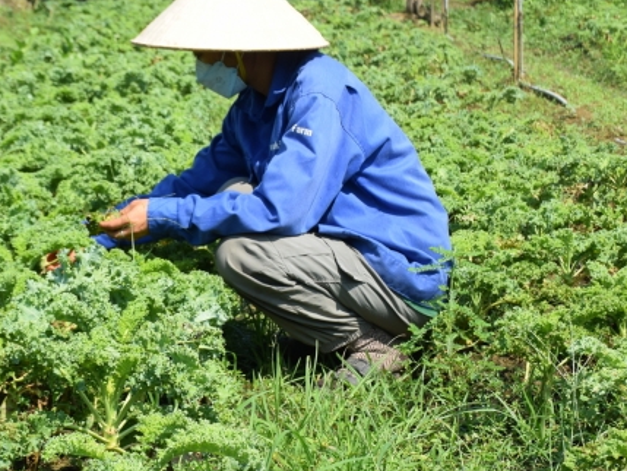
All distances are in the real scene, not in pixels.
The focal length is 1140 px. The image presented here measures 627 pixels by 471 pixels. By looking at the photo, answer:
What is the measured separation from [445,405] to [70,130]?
3.59 meters

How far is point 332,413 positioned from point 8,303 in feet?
4.13

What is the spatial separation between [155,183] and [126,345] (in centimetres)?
227

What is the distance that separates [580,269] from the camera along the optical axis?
510 cm

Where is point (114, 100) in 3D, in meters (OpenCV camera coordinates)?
(-1.40, -0.95, 7.98)

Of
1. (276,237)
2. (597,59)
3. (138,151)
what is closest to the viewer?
(276,237)

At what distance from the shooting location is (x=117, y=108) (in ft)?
25.8

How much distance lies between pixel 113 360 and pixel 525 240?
8.05 feet

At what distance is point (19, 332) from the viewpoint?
356cm

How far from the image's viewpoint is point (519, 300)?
4444mm

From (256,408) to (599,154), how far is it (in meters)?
3.58

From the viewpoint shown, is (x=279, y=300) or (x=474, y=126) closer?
(x=279, y=300)

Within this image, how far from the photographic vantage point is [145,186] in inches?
224

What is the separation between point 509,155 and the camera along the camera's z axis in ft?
23.8

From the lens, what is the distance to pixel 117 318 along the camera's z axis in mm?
3832

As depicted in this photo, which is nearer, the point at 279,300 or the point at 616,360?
the point at 616,360

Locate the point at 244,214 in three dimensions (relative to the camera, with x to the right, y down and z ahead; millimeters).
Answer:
(-263, -81, 4344)

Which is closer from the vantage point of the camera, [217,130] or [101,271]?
[101,271]

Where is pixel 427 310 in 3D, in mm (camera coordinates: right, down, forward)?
(454, 302, 4583)

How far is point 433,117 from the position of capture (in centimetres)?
829

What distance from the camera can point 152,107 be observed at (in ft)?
25.3

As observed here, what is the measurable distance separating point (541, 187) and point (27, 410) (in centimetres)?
324

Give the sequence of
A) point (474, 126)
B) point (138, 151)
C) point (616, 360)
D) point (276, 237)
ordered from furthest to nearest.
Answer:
1. point (474, 126)
2. point (138, 151)
3. point (276, 237)
4. point (616, 360)
